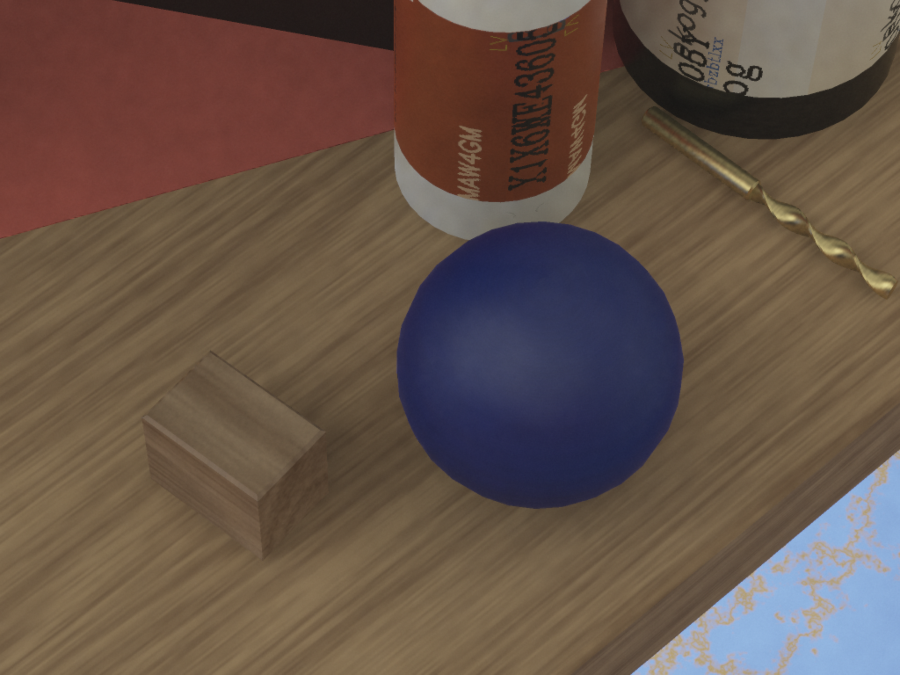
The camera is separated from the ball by 511 millimeters.
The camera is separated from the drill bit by 594 millimeters.
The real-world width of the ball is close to 56 millimeters.
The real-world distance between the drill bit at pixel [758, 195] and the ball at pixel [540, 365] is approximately 103 millimeters.
